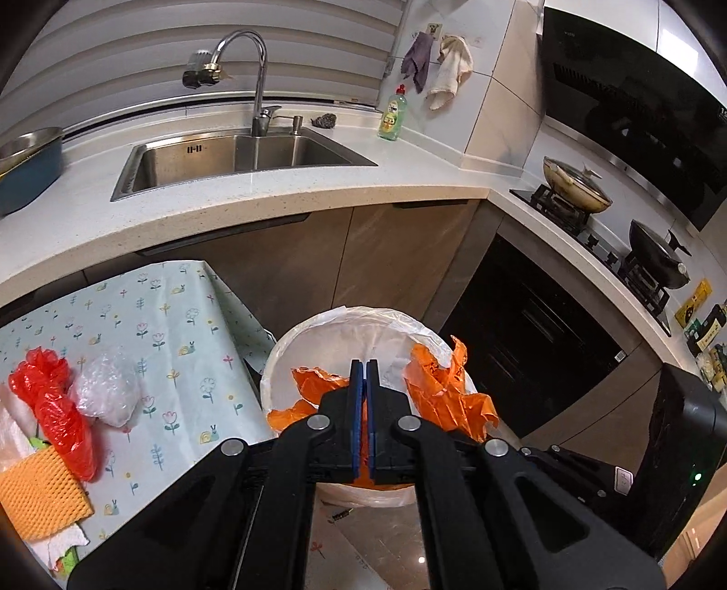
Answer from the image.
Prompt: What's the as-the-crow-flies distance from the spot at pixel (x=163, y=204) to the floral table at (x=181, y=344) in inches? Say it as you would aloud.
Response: Nine inches

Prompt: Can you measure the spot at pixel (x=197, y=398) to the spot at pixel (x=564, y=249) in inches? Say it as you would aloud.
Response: Thirty-four inches

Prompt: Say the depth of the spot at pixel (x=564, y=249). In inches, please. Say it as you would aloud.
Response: Twenty-five inches

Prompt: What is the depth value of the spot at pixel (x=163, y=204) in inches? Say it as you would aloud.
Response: Thirteen inches

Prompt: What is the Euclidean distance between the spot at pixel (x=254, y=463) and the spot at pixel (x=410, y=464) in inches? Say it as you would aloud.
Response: Two inches

